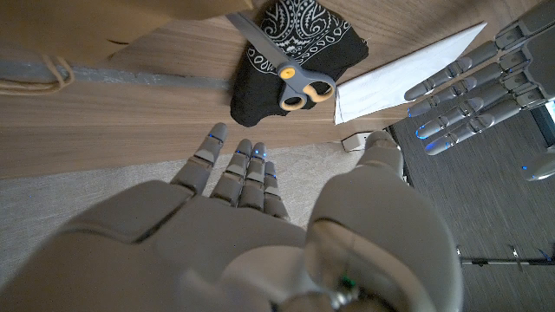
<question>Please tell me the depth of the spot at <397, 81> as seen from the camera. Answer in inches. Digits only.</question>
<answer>14.3</answer>
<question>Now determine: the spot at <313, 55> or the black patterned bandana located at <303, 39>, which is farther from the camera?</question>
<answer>spot at <313, 55></answer>
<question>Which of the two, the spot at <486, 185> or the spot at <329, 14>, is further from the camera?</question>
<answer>spot at <486, 185></answer>
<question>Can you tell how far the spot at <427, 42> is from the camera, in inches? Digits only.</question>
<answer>11.1</answer>
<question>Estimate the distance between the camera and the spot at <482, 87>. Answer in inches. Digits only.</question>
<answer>8.7</answer>
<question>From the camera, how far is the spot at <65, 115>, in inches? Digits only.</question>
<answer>8.3</answer>
